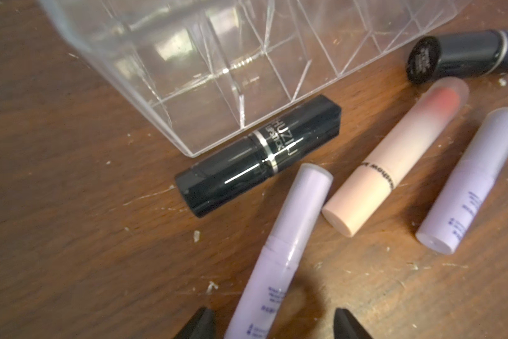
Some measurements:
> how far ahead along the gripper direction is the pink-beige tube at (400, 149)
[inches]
1.5
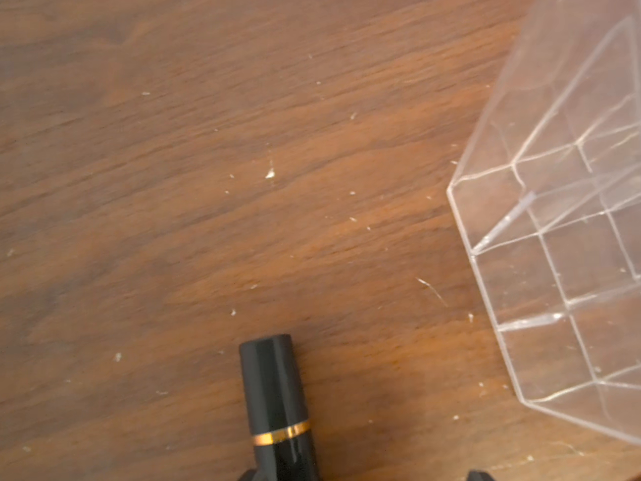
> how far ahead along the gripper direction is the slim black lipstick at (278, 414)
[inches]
0.8
